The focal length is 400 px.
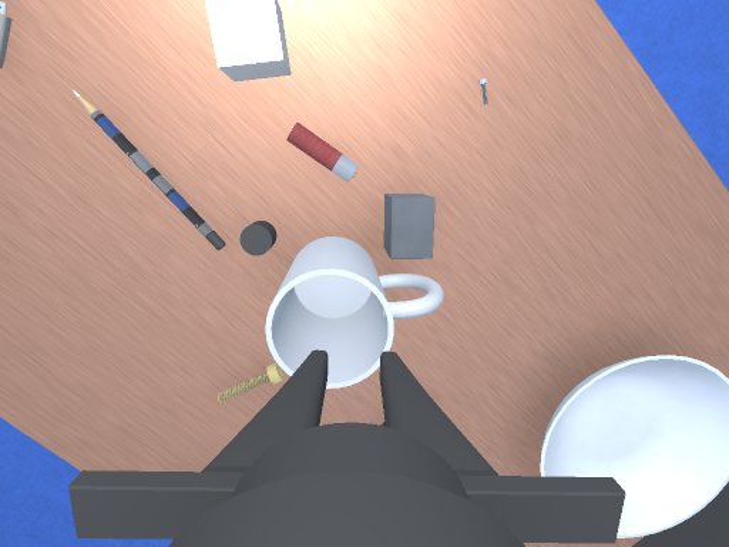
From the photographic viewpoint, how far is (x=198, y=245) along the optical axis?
11.59 inches

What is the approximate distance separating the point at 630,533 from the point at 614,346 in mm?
157

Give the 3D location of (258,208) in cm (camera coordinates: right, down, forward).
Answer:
(-7.7, -4.7, 29.0)

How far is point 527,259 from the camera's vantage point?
1.024 ft

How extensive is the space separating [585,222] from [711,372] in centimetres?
14.7

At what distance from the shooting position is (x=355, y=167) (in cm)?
27.5

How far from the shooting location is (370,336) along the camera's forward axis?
24.6cm

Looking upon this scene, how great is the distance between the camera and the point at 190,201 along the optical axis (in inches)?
11.27

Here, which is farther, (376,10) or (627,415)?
(627,415)

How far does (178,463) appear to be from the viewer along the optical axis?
338 millimetres

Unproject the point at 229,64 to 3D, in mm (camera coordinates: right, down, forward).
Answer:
(-78, -121, 232)

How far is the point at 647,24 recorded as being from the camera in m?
0.857

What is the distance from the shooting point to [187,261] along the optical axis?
297 millimetres

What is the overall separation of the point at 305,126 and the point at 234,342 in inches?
6.77

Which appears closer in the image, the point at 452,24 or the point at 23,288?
the point at 452,24

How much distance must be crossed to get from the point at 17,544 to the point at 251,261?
1376mm

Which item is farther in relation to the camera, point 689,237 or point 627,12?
point 627,12
